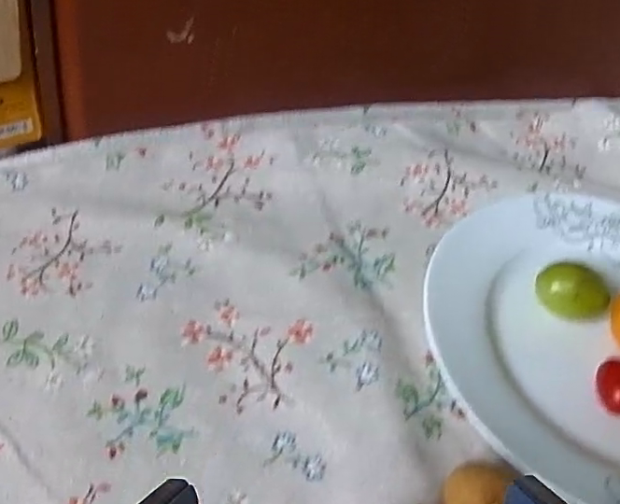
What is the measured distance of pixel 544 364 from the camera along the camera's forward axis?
11.25 inches

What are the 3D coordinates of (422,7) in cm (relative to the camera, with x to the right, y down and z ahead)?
(6.0, -13.6, 36.6)

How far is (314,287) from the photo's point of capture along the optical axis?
1.017 feet

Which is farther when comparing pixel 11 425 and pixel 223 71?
pixel 223 71

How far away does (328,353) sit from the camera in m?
0.283

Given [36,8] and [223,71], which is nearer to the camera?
[36,8]

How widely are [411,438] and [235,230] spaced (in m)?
0.134

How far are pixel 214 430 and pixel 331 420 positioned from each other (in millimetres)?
45

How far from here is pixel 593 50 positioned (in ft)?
1.377

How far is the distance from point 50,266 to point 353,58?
0.196 m

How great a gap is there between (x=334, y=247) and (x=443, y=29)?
0.489 feet

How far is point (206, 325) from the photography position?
0.292 meters

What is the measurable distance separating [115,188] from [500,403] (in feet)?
0.706

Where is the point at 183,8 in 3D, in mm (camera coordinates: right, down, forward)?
(-63, -121, 327)

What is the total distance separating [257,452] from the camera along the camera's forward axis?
250mm

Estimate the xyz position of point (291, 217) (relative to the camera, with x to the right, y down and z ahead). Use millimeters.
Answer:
(-9, -17, 347)

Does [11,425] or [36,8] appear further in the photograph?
[36,8]

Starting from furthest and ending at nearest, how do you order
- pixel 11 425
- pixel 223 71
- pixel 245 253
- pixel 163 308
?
1. pixel 223 71
2. pixel 245 253
3. pixel 163 308
4. pixel 11 425

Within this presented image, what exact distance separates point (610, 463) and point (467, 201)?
0.544ft

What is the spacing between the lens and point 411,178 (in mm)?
370

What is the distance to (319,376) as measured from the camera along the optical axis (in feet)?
0.900

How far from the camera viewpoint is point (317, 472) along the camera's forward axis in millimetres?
245

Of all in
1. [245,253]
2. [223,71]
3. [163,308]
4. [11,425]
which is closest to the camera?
[11,425]
